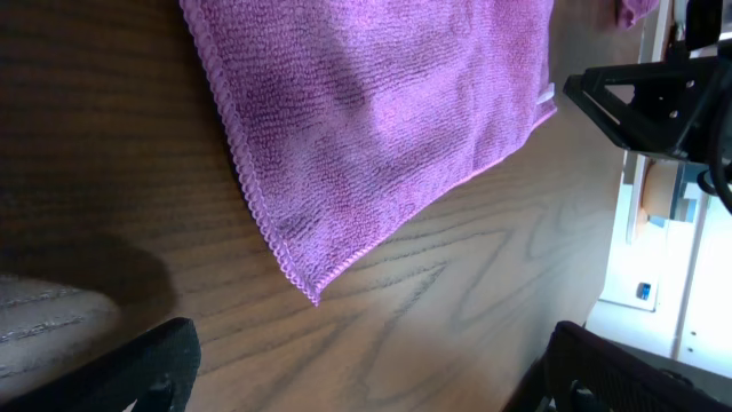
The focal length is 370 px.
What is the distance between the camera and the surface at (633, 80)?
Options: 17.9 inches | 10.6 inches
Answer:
10.6 inches
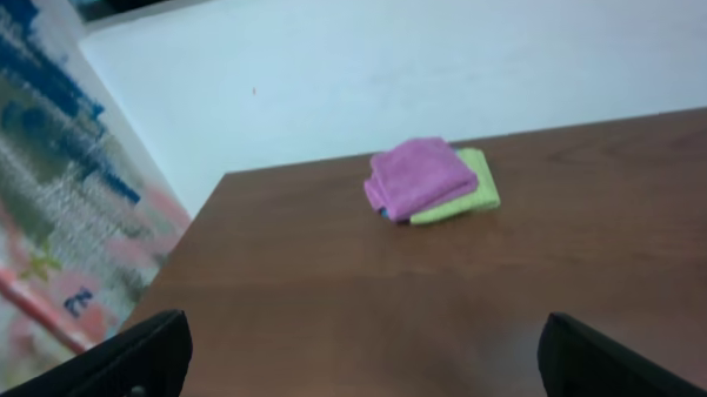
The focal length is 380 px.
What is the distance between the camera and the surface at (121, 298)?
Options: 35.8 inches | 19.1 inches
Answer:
35.8 inches
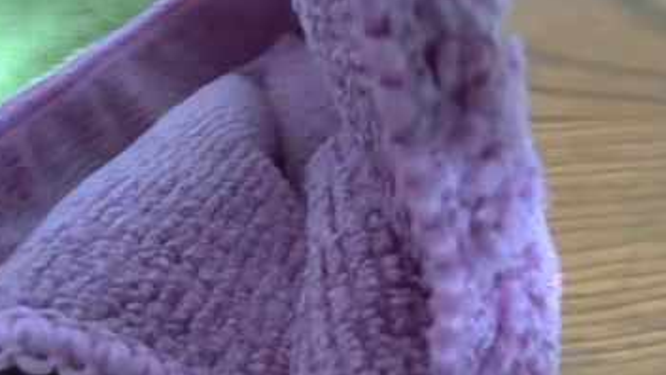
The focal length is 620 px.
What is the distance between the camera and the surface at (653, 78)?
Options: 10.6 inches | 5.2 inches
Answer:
10.6 inches
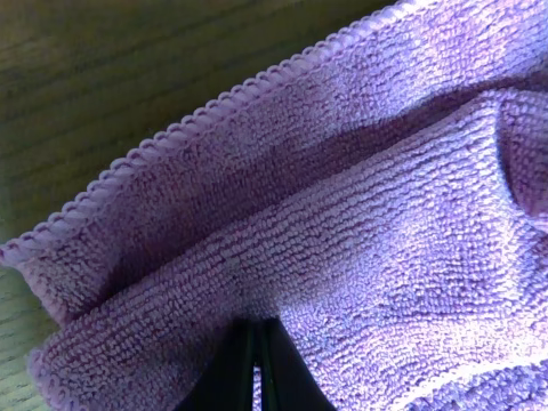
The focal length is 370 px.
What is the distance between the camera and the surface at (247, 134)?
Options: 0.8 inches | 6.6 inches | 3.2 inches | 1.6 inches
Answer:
3.2 inches
